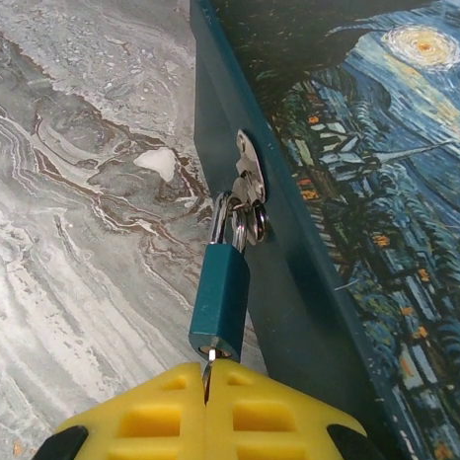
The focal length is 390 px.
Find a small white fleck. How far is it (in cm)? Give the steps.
Location: (153, 161)
Endpoints: (144, 152), (175, 169)
Span in the image = √((175 - 144)² + (169 - 152)²) = 35 px
Real span ≈ 1.8 cm
Depth = focal length × real span / span in the image = 390 × 1.8 / 35 = 20.1 cm
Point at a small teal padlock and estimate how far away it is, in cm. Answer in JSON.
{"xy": [219, 296], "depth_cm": 9.2}
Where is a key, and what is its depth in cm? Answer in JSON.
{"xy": [207, 375], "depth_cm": 8.3}
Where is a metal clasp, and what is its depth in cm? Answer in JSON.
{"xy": [248, 162], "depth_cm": 10.1}
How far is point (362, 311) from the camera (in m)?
0.070
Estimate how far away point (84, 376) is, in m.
0.133
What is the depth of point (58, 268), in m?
0.154
